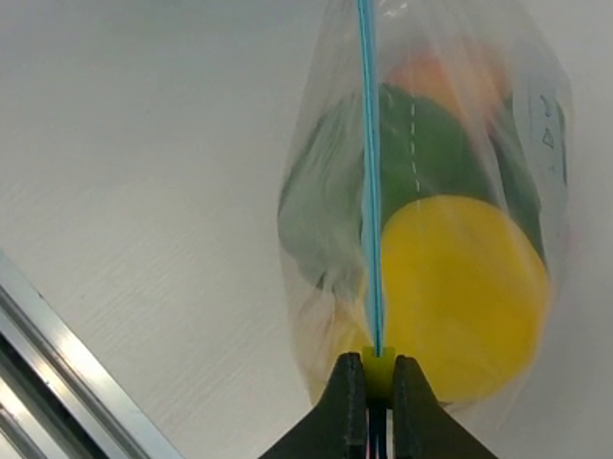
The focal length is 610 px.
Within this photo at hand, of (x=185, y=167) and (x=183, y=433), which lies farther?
(x=185, y=167)

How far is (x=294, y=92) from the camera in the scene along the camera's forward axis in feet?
1.28

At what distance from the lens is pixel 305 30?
399 mm

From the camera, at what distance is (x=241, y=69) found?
395mm

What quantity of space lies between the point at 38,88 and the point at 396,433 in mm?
372

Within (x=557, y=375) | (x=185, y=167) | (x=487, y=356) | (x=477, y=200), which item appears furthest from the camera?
(x=185, y=167)

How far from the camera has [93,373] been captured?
357 mm

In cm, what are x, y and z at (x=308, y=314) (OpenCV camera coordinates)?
(0.2, 4.8, 34.3)

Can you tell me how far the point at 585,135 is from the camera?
14.56 inches

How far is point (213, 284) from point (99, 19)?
0.18 metres

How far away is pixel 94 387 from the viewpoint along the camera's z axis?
0.35 metres

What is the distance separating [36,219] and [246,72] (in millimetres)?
151

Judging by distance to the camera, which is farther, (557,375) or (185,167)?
(185,167)

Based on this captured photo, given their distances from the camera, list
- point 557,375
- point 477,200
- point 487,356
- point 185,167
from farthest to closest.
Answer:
point 185,167
point 557,375
point 477,200
point 487,356

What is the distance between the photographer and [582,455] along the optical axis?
32.3cm

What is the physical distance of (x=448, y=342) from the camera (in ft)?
0.65

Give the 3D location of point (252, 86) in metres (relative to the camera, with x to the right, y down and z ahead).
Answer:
(-0.032, -0.087, 0.392)

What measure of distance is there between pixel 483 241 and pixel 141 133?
0.24 m

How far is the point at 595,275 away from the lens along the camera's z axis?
34.8 centimetres

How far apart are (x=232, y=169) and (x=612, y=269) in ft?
0.78

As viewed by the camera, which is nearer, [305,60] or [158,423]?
[158,423]

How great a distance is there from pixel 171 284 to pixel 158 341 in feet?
0.11

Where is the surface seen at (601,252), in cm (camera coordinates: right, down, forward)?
(17.8, 1.3, 35.1)
